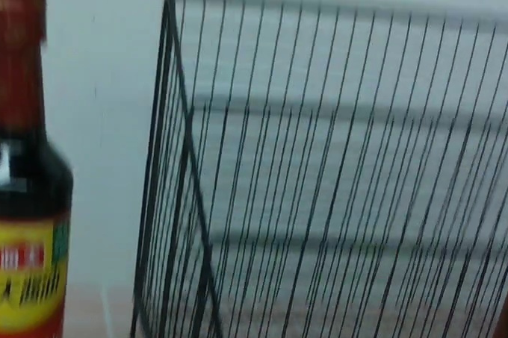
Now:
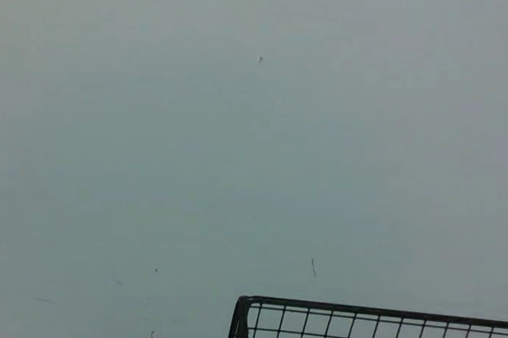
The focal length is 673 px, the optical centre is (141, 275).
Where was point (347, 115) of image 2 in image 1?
out of view
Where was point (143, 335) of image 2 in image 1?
[92, 104]
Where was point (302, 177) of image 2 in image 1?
out of view
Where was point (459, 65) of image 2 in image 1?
out of view
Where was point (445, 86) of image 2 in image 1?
out of view
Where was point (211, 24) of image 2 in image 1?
out of view
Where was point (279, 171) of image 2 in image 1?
out of view
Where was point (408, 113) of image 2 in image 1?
out of view
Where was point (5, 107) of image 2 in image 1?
out of view
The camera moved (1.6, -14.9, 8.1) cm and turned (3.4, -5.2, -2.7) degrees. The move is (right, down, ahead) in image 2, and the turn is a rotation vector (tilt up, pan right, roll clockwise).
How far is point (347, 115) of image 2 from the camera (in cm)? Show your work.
Match in image 1: out of view, so can't triangulate
Estimated depth ≈ 42.1 cm
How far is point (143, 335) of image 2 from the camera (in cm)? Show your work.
Match in image 1: (92, 104)
Lens distortion: small
With the camera's turn undone = (92, 104) rotated by (-3.4, 5.2, 2.7) degrees = (160, 146)
Disparity in y = 146 - 335 = -189 px
Pixels from centre = 146 - 275 = -129 px
Depth = (focal length · move down - pixels from centre · move ahead) / disparity = (673 · (-14.9) - (-129) · 8.1) / (-189) = (-10027.7 - (-1044.9)) / (-189) = -8982.8 / (-189) = 47.5 cm
